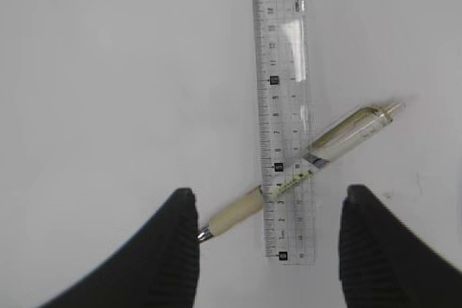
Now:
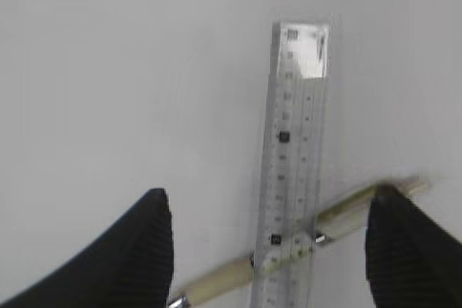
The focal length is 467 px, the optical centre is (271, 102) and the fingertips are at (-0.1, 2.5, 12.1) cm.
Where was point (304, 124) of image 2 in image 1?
[290, 66]
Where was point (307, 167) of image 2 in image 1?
[298, 102]
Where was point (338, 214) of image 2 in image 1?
[330, 139]
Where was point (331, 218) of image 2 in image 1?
[325, 144]
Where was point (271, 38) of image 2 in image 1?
out of view
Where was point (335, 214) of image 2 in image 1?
[327, 139]
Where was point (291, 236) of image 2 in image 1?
[292, 163]
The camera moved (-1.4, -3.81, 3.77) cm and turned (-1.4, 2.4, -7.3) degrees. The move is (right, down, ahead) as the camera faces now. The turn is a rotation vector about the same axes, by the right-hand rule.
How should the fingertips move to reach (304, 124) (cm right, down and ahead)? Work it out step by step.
Match in image 1: (290, 66)
Lens distortion: small
Corrected for the turn = (290, 66) rotated by (1.4, -2.4, 7.3) degrees = (276, 56)
Shift in y = 56 - 124 = -68 px
Pixels from centre = 56 - 102 = -46 px
Depth = (focal length * move down - pixels from centre * move ahead) / shift = (467 * (-3.81) - (-46) * 3.77) / (-68) = (-1779.27 - (-173.42)) / (-68) = -1605.85 / (-68) = 23.6 cm
Right of the camera = (x - centre x) * depth / focal length = (304 - 271) * 23.6 / 467 = 1.7 cm
Down from the camera = (y - centre y) * depth / focal length = (124 - 102) * 23.6 / 467 = 1.1 cm
Offset = (right, down, depth) - fingertips = (1.7, 1.1, 23.6) - (-0.1, 2.5, 12.1) = (1.8, -1.4, 11.5) cm
Between the fingers? no
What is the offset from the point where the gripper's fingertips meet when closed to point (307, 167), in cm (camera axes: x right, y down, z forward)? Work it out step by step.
Match in image 1: (298, 102)
Lens distortion: small
Corrected for the turn = (298, 102) rotated by (1.4, -2.4, 7.3) degrees = (279, 93)
Shift in y = 93 - 167 = -74 px
Pixels from centre = 93 - 102 = -9 px
Depth = (focal length * move down - pixels from centre * move ahead) / shift = (467 * (-3.81) - (-9) * 3.77) / (-74) = (-1779.27 - (-33.93)) / (-74) = -1745.34 / (-74) = 23.6 cm
Right of the camera = (x - centre x) * depth / focal length = (307 - 271) * 23.6 / 467 = 1.8 cm
Down from the camera = (y - centre y) * depth / focal length = (167 - 102) * 23.6 / 467 = 3.3 cm
Offset = (right, down, depth) - fingertips = (1.8, 3.3, 23.6) - (-0.1, 2.5, 12.1) = (1.9, 0.8, 11.5) cm
Between the fingers? no
